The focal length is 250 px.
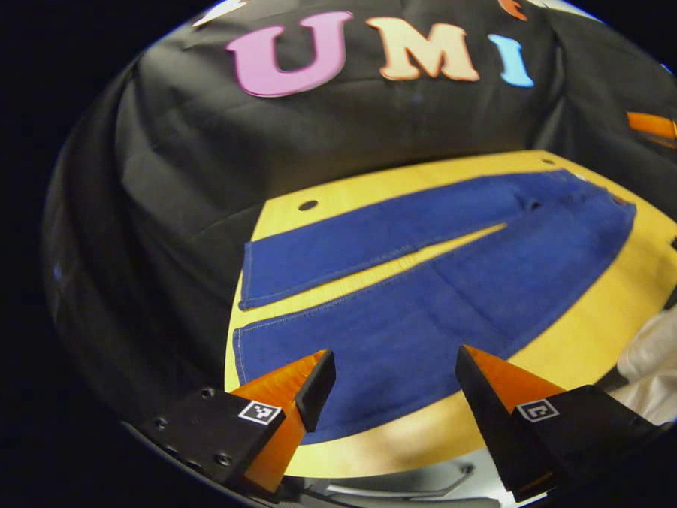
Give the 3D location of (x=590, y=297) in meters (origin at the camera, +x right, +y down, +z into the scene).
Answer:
(0.327, 0.068, 0.179)

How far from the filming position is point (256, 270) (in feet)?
1.42

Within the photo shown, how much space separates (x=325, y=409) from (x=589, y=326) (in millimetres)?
327

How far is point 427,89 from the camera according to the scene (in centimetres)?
52.8

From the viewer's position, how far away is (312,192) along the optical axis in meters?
0.70

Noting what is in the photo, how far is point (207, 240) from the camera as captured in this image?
798 mm

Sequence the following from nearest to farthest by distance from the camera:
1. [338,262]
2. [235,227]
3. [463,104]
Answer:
[338,262], [463,104], [235,227]

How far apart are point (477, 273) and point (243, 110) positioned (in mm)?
740

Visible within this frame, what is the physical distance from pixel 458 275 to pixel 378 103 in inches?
23.60

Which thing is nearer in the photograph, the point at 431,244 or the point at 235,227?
the point at 431,244

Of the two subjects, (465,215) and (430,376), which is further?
(465,215)

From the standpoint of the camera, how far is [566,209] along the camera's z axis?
0.32 meters

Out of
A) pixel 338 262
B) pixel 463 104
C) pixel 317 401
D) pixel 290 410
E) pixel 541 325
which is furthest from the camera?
pixel 463 104

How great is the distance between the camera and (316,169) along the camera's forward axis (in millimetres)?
696

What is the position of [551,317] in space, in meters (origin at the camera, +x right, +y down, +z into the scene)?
(0.246, 0.089, 0.191)

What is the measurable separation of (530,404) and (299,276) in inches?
14.40

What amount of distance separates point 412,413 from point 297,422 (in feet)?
0.53

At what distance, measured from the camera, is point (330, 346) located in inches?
10.60

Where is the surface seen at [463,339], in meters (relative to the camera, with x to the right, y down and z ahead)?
(0.132, 0.108, 0.220)

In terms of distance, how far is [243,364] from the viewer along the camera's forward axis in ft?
0.90

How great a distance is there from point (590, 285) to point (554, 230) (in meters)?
0.15

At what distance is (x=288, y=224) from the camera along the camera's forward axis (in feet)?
1.82

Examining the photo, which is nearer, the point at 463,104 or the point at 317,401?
the point at 317,401
